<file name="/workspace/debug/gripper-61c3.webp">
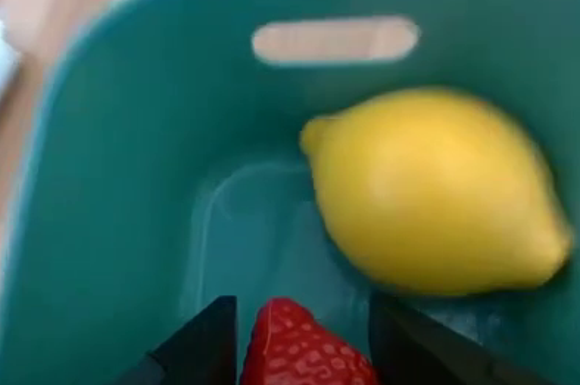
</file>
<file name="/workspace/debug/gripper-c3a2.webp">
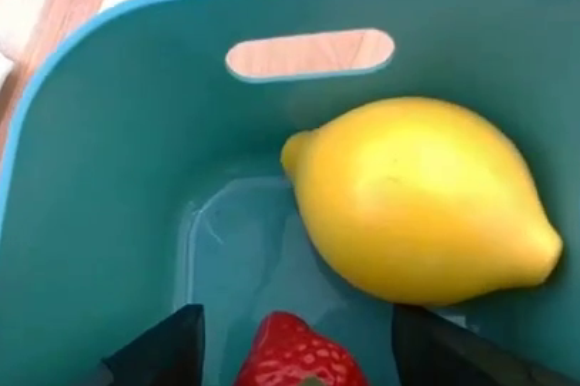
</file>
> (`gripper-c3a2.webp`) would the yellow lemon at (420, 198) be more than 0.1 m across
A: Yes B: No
B
